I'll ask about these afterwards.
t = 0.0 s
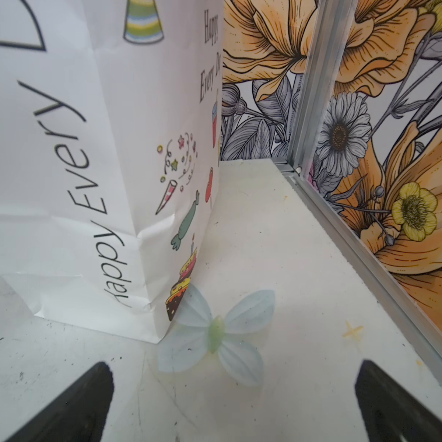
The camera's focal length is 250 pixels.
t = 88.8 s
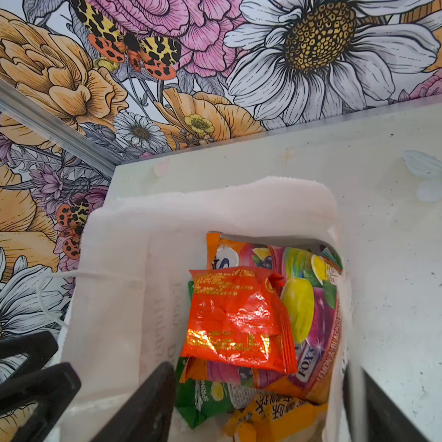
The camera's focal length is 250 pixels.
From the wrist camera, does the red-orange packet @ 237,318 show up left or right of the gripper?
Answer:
Left.
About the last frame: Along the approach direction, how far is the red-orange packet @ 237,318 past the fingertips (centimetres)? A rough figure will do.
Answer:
8 centimeters.
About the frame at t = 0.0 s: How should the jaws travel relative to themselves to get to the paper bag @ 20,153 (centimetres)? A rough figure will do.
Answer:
9 centimeters left, 7 centimeters up, 5 centimeters forward.
